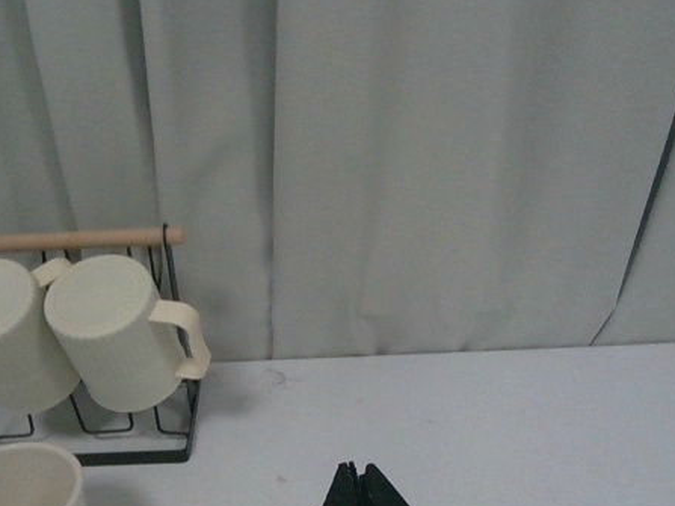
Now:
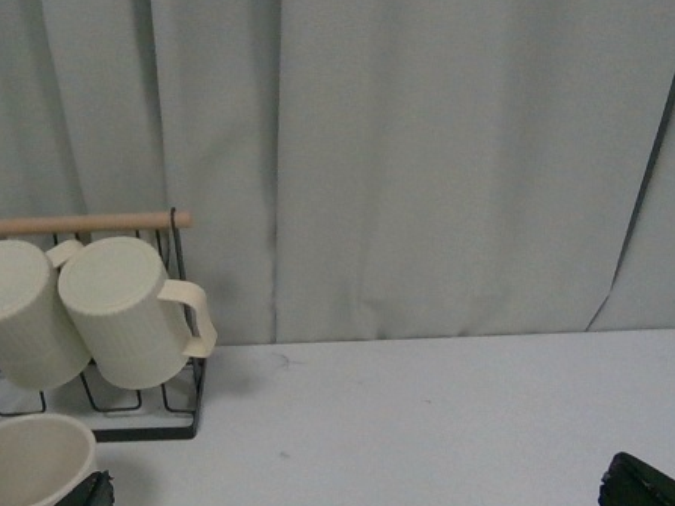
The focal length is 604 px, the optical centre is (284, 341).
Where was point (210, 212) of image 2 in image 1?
[204, 226]
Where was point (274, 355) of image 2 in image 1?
[270, 372]
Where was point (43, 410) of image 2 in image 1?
[30, 432]
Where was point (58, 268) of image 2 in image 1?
[45, 287]
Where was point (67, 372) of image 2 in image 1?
[55, 395]
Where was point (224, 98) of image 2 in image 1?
[217, 110]
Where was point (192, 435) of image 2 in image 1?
[186, 458]
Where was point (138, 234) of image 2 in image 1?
[129, 251]
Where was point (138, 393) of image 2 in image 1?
[129, 415]
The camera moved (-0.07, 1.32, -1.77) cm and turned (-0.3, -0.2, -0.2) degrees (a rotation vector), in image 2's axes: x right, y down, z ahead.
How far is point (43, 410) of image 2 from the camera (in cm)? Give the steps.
Same point in image 1: (30, 432)
Lens distortion: small
With the camera's turn undone = (30, 432) rotated by (0.3, 0.2, 0.2) degrees = (32, 428)
Parallax in y = 428 - 410 = 18 px
Pixels from centre = 428 - 341 = 87 px
Depth = (focal length · move down - pixels from centre · move ahead) / parallax = (604 · 1.32 - 87 · (-1.77)) / 18 = (797.28 - (-153.99)) / 18 = 951.27 / 18 = 52.8 cm
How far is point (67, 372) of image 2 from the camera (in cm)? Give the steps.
Same point in image 1: (55, 395)
Lens distortion: small
With the camera's turn undone = (55, 395) rotated by (0.3, 0.2, 0.2) degrees = (57, 391)
Parallax in y = 391 - 372 = 19 px
Pixels from centre = 391 - 341 = 50 px
Depth = (focal length · move down - pixels from centre · move ahead) / parallax = (604 · 1.32 - 50 · (-1.77)) / 19 = (797.28 - (-88.5)) / 19 = 885.78 / 19 = 46.6 cm
